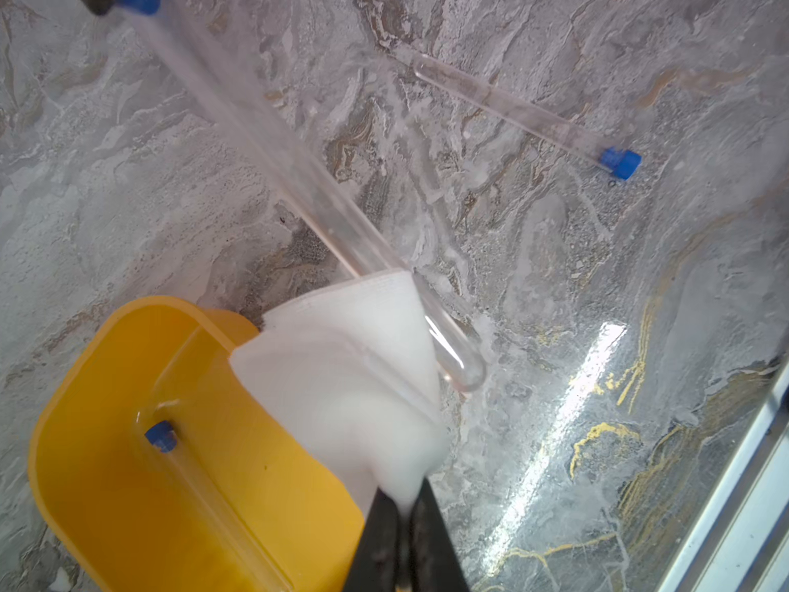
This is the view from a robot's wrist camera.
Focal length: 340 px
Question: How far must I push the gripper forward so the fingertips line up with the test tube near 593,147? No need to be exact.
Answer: 18 centimeters.

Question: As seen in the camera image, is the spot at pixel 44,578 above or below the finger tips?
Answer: In the camera image, the spot at pixel 44,578 is below the finger tips.

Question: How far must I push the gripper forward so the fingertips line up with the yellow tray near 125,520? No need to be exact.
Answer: 8 centimeters.

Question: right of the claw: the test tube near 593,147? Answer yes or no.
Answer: Yes.

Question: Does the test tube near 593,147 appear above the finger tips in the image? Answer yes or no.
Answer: Yes.

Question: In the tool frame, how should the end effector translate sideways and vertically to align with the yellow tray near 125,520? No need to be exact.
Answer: You'd move 19 centimeters left and 15 centimeters down.

